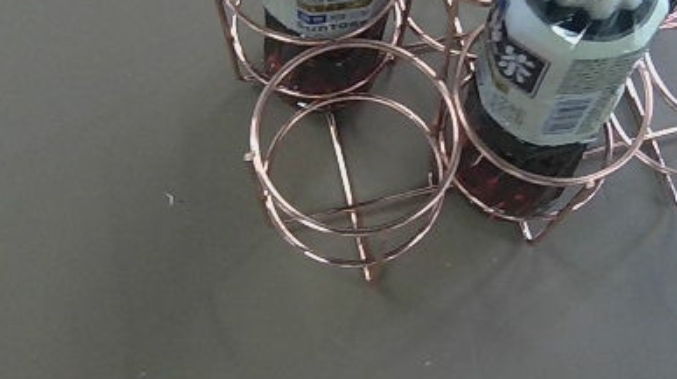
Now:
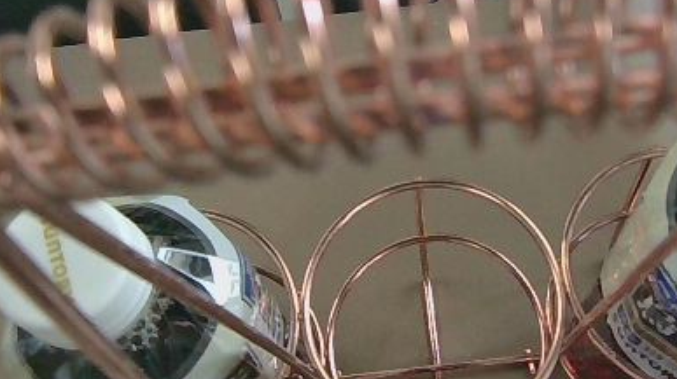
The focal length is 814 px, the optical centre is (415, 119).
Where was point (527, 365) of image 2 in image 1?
hidden
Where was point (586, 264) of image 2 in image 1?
out of view
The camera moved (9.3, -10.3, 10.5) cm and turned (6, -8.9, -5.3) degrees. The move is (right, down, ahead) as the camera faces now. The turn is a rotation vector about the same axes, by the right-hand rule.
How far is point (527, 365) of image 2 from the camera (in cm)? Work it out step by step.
Same point in image 1: hidden, so can't triangulate
Depth by eye ≈ 36.3 cm
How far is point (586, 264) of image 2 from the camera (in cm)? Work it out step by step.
Same point in image 1: out of view, so can't triangulate
Depth by eye ≈ 38.6 cm
